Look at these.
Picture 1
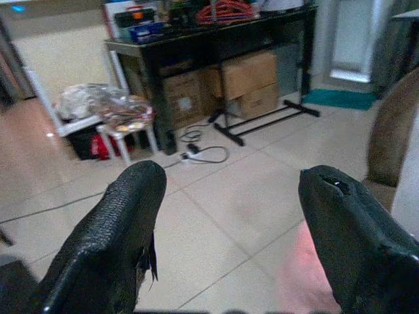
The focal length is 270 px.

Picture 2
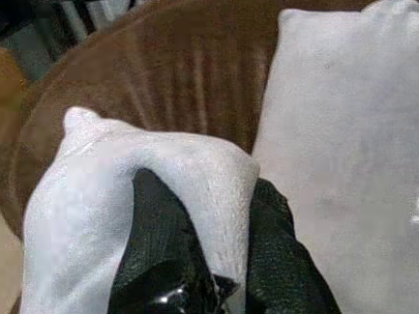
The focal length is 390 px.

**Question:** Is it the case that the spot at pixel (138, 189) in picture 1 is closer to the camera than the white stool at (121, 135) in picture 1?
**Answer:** yes

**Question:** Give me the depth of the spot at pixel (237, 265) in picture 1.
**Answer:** Maybe 100.7 centimeters.

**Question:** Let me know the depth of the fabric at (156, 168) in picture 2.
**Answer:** That's 8.5 centimeters.

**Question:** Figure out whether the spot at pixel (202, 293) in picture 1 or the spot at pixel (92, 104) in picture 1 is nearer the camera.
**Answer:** The spot at pixel (202, 293) in picture 1, by the look of it.

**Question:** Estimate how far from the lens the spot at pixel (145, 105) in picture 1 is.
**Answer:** I'd estimate 151.6 centimeters.

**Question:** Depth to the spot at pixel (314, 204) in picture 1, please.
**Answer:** I'd say 8.9 centimeters.

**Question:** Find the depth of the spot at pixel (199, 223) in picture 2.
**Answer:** Close to 6.5 centimeters.

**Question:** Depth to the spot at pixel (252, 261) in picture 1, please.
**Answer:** Looks like 101.3 centimeters.

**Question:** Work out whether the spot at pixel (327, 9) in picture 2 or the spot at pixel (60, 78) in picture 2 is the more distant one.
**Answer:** The spot at pixel (60, 78) in picture 2 is further away.

